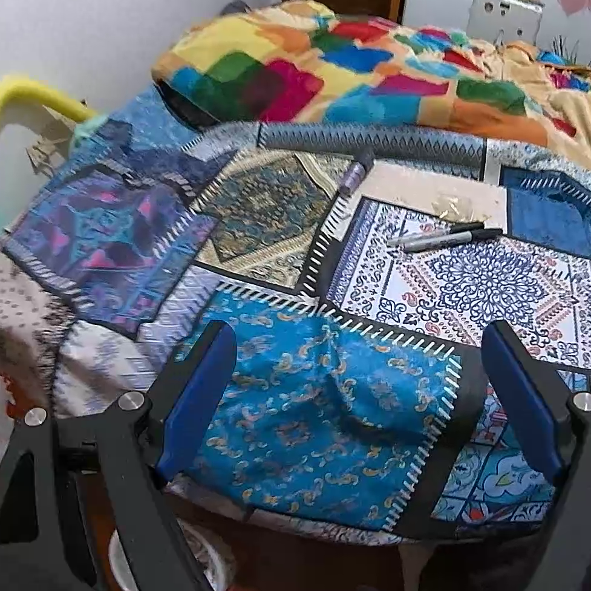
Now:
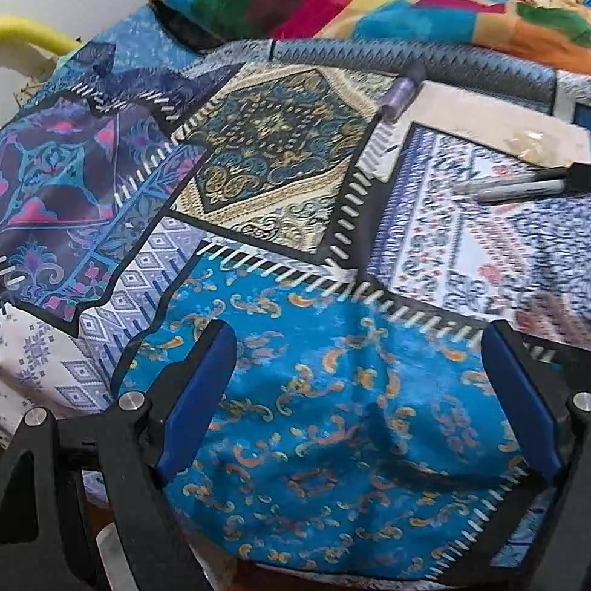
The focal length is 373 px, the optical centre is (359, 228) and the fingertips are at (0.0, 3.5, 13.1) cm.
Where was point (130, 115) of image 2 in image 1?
[160, 192]
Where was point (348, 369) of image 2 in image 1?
[314, 356]
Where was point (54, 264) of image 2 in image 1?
[114, 295]
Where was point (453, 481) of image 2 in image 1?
[389, 436]
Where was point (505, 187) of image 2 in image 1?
[427, 240]
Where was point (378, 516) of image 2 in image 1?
[340, 464]
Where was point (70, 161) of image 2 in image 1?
[121, 225]
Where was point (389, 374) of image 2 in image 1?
[340, 359]
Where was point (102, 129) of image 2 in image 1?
[142, 202]
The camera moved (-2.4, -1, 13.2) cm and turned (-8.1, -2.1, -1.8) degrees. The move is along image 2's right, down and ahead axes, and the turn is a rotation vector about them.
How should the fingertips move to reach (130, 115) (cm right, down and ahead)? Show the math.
Match in image 1: (160, 192)
Lens distortion: too large to triangulate
Estimated depth ≈ 26.0 cm
Right of the camera ≈ -19.2 cm
Down from the camera ≈ -9.5 cm
From the fingertips = (right, down, depth) - fingertips = (-19.2, -9.5, 26.0) - (0.0, 3.5, 13.1) = (-19.2, -13.0, 12.9) cm
If I closed now, would that point be between the fingertips? no
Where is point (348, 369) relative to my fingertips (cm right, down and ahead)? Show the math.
Match in image 1: (314, 356)
Lens distortion: small
Without the rotation = (314, 356) rotated by (8.1, 2.1, 1.8) degrees = (326, 298)
Shift in y = 298 - 369 = -71 px
Pixels from centre = 298 - 228 = 70 px
Depth = (focal length * move down - pixels from centre * move ahead) / shift = (373 * (-1) - 70 * 13.2) / (-71) = (-373 - 924) / (-71) = -1297 / (-71) = 18.3 cm
Right of the camera ≈ -0.5 cm
Down from the camera ≈ 7.3 cm
From the fingertips = (right, down, depth) - fingertips = (-0.5, 7.3, 18.3) - (0.0, 3.5, 13.1) = (-0.5, 3.8, 5.2) cm
If I closed now, would that point be between the fingertips? no
